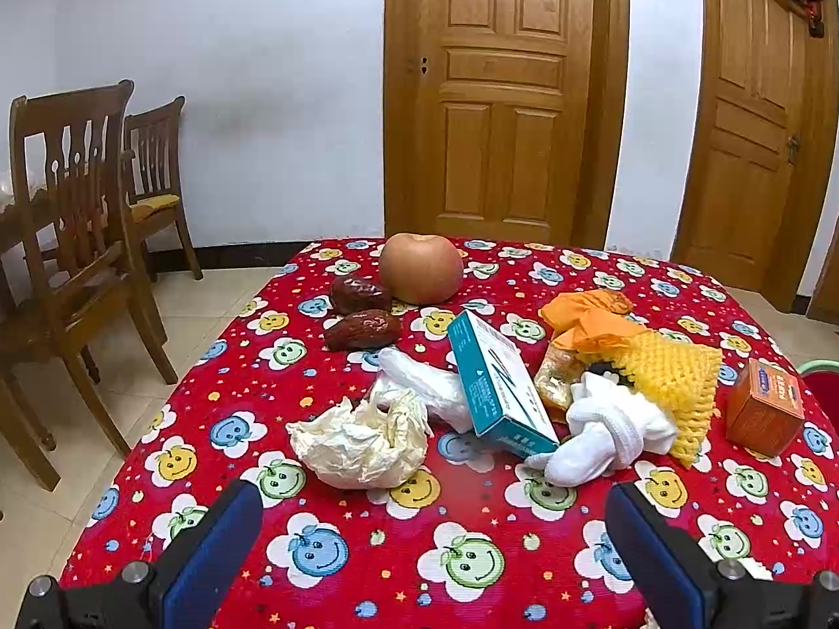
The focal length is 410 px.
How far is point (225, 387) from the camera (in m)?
0.267
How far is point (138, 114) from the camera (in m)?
1.286
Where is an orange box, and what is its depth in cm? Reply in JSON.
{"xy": [763, 420], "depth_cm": 20.5}
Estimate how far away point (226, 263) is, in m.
1.813
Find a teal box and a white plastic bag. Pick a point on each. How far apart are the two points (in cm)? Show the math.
Teal box: pixel (509, 417), depth ≈ 19.1 cm
White plastic bag: pixel (366, 447), depth ≈ 17.3 cm
Difference in the image plane ≈ 6.6 cm
Depth difference = 19.1 − 17.3 = 1.8 cm
Distance = √(difference in the image plane² + depth difference²) = √(6.6² + 1.8²) = 6.8 cm
